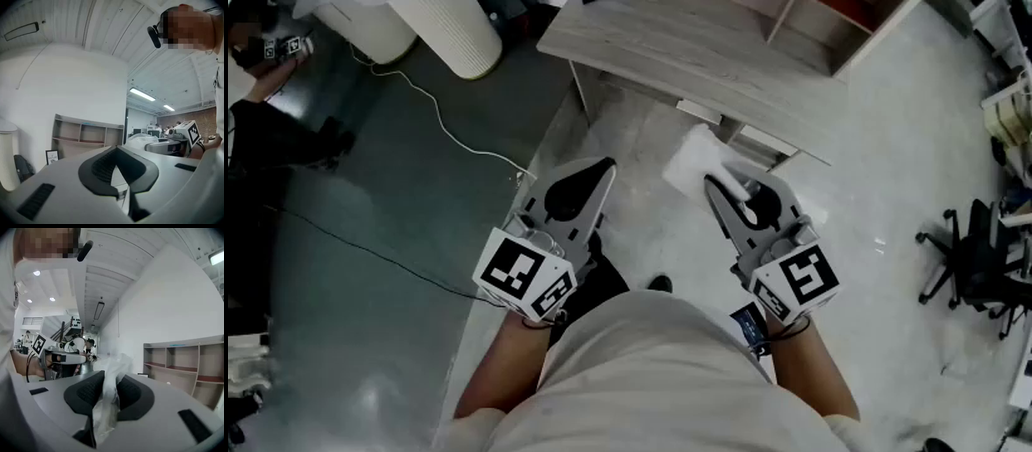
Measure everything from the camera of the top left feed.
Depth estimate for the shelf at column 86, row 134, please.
82.9 cm
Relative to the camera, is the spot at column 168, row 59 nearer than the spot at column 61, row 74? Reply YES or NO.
NO
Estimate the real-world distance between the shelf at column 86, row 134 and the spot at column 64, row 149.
36.2 cm
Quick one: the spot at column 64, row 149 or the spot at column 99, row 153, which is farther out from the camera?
the spot at column 64, row 149
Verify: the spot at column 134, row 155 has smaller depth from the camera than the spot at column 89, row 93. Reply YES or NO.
YES
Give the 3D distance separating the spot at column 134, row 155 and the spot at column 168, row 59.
204.6 cm
